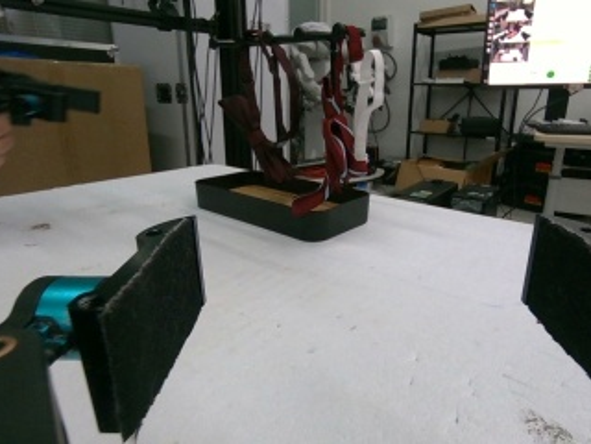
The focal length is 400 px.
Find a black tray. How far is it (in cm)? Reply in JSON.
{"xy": [320, 226], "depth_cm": 37.2}
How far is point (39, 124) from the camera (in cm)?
166.1
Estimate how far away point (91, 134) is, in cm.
180.6
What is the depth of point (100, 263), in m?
0.326
